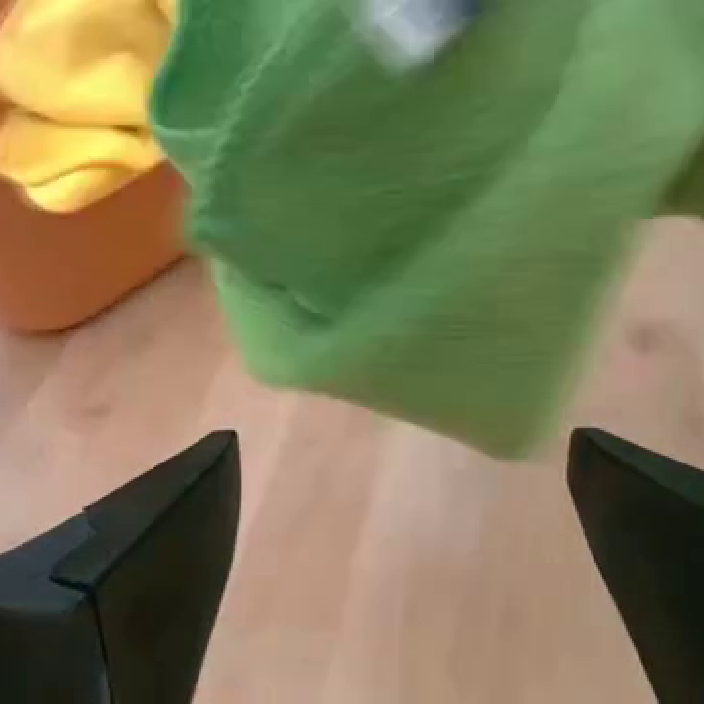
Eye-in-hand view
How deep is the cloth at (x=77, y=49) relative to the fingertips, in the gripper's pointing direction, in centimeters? 31.9cm
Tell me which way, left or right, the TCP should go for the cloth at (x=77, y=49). Left
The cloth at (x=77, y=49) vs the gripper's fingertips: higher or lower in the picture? Higher
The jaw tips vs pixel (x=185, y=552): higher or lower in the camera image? Higher
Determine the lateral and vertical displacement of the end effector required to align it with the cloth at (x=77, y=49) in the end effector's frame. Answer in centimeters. Left by 17.2cm, up by 10.1cm
